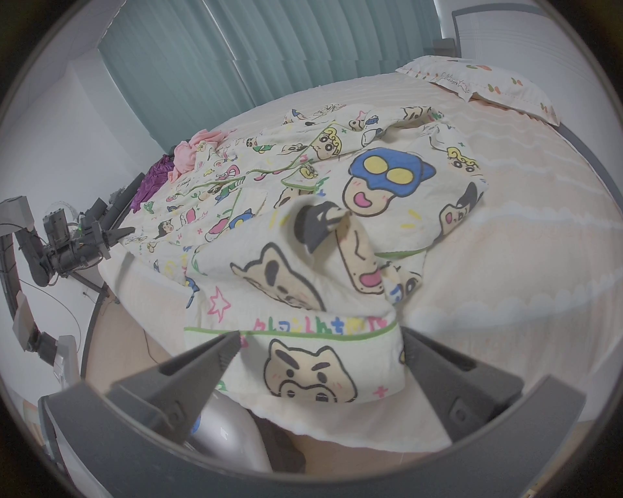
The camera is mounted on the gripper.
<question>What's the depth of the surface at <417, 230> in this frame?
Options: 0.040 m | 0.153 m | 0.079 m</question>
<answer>0.079 m</answer>
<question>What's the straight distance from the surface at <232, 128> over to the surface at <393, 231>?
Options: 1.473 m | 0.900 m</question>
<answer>0.900 m</answer>
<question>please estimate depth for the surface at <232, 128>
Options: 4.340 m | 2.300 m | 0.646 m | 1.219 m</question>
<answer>0.646 m</answer>
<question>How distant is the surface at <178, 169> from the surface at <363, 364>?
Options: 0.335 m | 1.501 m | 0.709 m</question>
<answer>0.709 m</answer>
